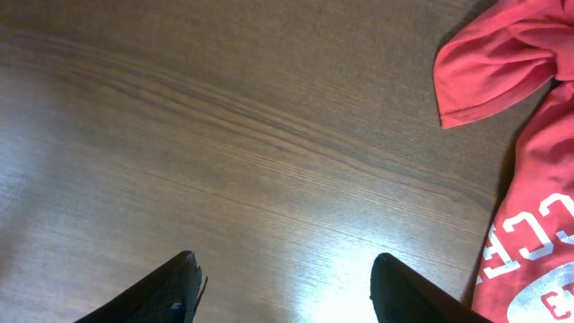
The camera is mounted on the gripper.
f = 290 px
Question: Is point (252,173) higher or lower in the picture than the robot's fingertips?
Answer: Higher

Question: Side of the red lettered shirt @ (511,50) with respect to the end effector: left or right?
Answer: Right

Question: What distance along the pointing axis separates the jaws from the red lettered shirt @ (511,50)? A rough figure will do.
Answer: Roughly 22 cm

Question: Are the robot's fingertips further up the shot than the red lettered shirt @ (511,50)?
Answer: No

